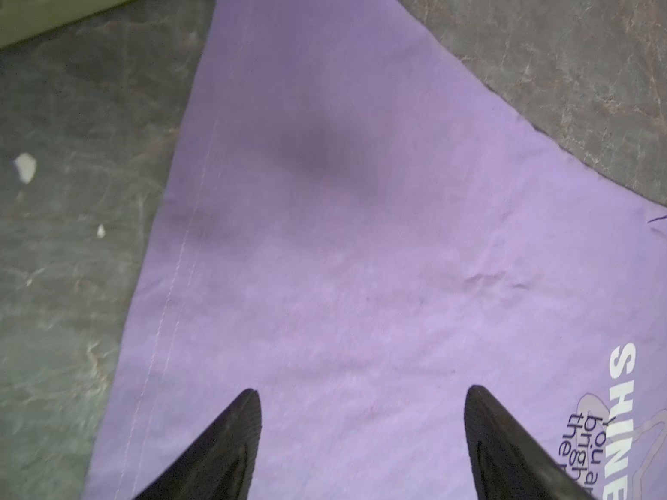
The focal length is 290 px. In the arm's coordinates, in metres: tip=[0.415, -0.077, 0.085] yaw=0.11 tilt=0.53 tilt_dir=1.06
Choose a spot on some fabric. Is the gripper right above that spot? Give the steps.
Fabric: pixel (391, 254)
Spot straight below the gripper: (319, 337)
Gap right in the image ≈ 0.043 m
Gap up in the image ≈ 0.043 m
Image right, in the arm's axes = (cos(yaw), sin(yaw)) = (cos(0.11), sin(0.11)) = (0.994, 0.110)
Image up, in the arm's axes = (-sin(yaw), cos(yaw)) = (-0.110, 0.994)
Move = gap right × image right + gap up × image up = 0.043 × (0.994, 0.110) + 0.043 × (-0.110, 0.994) = (0.038, 0.047) m
Goal = tip + move = (0.415, -0.077) + (0.038, 0.047) = (0.453, -0.030) m
Length of the move = √(0.038² + 0.047²) = 0.060 m
Lined up (within 0.02 m)? 0.060 ≥ 0.02, so no
